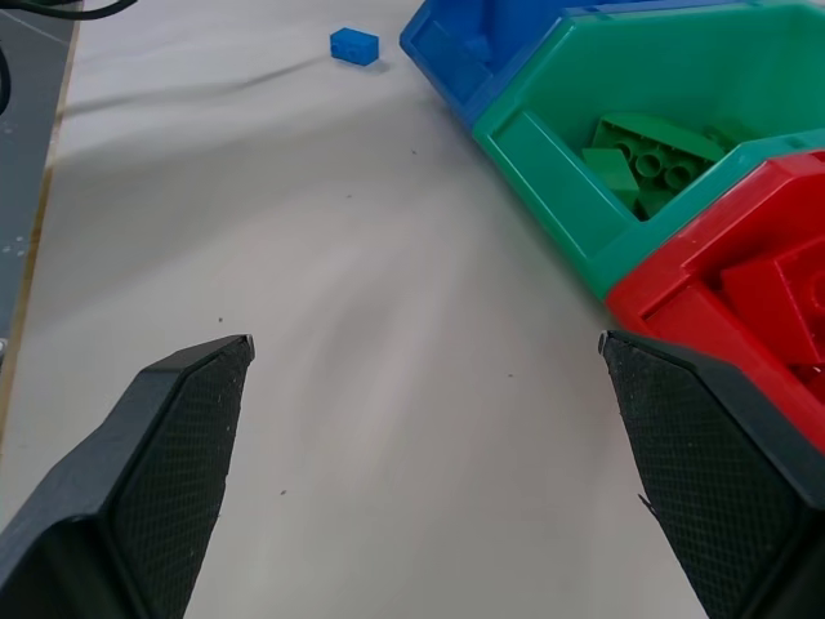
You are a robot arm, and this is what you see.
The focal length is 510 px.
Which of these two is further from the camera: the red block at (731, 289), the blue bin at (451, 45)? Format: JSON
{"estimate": "blue bin"}
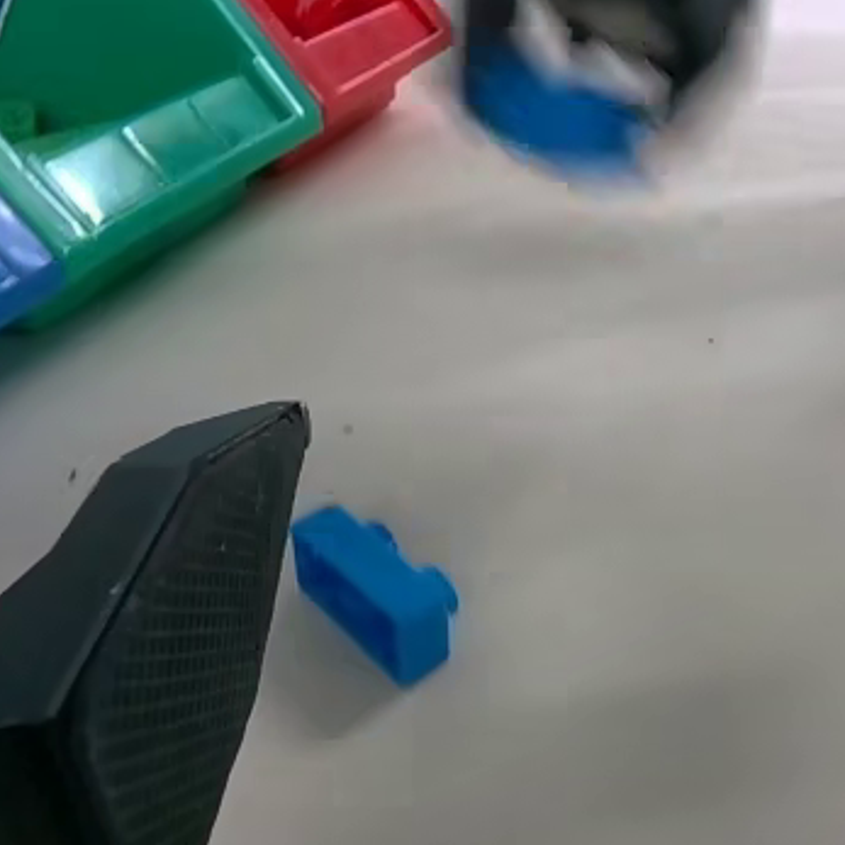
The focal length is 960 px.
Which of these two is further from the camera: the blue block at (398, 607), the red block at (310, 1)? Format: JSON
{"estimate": "red block"}
